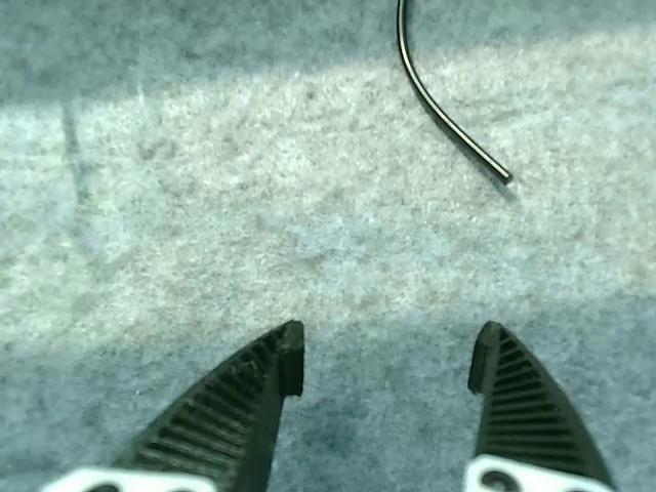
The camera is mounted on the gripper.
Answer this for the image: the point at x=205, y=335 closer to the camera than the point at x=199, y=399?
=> Nope
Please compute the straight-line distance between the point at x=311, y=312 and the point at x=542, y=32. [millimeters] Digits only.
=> 121
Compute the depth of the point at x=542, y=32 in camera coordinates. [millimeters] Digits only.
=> 156
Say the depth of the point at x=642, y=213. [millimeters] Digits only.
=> 142
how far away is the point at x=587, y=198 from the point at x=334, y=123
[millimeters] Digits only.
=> 83
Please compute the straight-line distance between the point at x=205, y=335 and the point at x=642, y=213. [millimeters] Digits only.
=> 138
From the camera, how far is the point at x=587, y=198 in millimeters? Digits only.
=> 144
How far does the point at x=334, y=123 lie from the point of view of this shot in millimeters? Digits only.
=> 151
